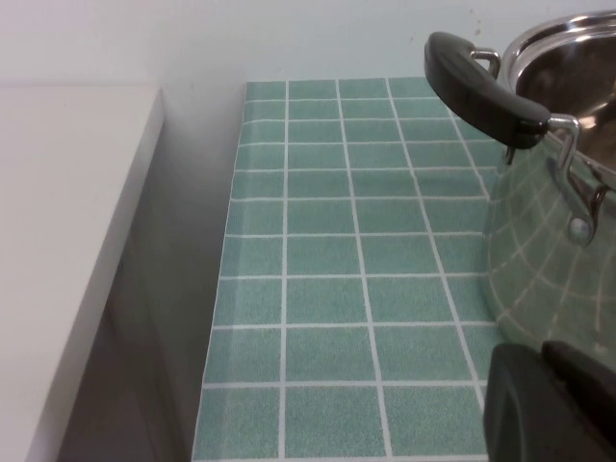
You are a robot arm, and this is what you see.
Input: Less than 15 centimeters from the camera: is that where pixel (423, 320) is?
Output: no
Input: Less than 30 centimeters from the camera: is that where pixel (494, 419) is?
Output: yes
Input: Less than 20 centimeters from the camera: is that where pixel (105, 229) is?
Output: no
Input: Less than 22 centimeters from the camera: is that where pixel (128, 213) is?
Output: no
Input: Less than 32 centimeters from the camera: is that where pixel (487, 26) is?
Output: no
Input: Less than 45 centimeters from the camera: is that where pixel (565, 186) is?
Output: yes
